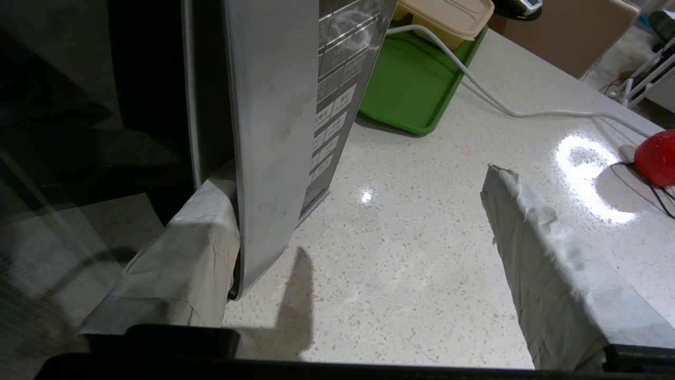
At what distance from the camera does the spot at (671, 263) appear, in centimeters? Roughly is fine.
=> 40 cm.
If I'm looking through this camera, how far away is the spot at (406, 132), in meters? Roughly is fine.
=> 0.38 m.
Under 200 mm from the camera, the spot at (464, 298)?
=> No.
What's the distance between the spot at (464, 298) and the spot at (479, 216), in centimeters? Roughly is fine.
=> 9 cm.
